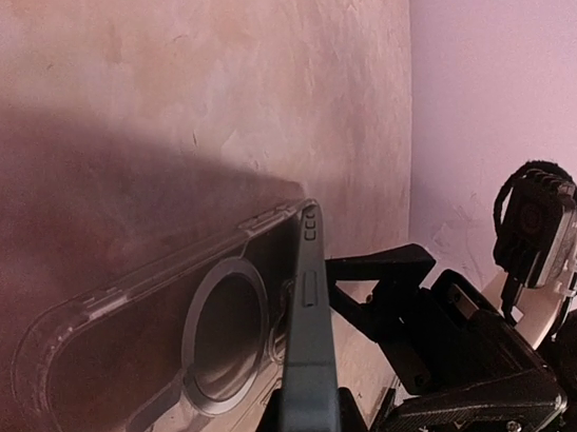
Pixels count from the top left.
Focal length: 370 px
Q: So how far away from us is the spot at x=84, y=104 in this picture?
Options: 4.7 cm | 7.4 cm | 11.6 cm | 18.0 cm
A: 7.4 cm
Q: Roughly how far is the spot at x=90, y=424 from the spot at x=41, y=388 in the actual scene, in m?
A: 0.019 m.
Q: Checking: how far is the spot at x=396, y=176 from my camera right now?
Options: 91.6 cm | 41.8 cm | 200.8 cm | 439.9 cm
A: 41.8 cm
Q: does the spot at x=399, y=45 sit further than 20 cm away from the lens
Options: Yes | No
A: Yes
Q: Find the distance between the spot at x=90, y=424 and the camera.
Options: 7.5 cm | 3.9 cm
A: 7.5 cm
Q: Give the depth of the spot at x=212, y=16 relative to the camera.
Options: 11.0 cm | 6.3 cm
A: 11.0 cm
